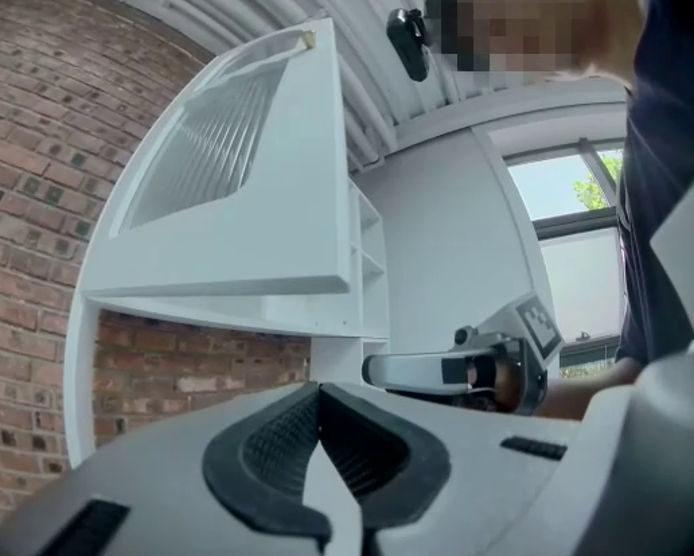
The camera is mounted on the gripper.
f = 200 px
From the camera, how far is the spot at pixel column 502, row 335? Around 0.15 metres.
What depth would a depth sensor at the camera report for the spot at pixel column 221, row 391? Around 0.50 metres.
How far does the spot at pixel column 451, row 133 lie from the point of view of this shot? Around 1.39 metres.
